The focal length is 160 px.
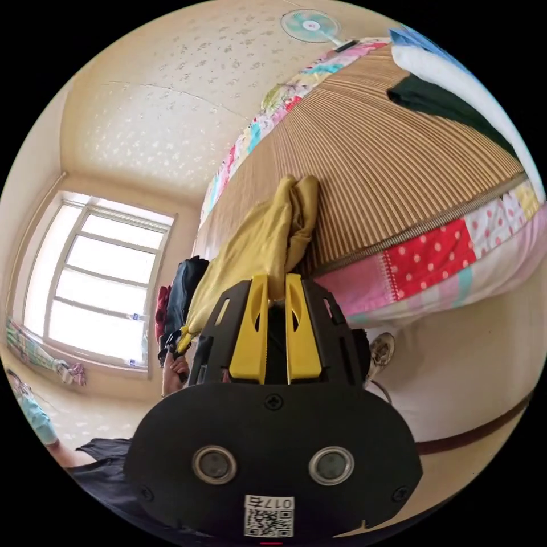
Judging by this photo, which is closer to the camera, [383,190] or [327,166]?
[383,190]

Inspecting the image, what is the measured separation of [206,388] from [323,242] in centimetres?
21.7

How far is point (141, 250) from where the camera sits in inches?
56.58

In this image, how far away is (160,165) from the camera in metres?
1.174

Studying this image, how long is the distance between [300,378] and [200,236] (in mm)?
1228

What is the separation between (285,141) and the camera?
1.373ft

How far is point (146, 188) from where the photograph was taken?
136.1 centimetres

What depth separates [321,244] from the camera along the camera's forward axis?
0.724 feet

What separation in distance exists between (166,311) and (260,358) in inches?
31.58

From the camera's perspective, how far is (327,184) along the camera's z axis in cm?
23.4

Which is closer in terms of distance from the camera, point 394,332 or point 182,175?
point 394,332

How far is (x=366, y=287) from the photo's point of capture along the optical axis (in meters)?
0.170

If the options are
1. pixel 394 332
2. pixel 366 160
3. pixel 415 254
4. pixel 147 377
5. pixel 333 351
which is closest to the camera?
pixel 333 351

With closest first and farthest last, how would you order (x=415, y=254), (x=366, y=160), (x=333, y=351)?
(x=333, y=351) < (x=415, y=254) < (x=366, y=160)

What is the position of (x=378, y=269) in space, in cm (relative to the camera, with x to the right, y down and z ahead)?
(11.6, -1.2, 15.7)

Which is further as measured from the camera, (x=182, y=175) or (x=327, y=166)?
(x=182, y=175)

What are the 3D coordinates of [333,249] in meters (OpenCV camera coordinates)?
(0.079, -0.040, 0.202)

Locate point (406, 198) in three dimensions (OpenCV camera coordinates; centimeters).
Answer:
(15.1, -9.3, 13.0)

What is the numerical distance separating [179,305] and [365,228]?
65.5 cm

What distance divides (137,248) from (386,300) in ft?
7.031

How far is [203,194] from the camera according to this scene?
1.646 meters

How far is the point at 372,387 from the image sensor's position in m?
0.535

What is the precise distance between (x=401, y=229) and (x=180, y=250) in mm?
1850
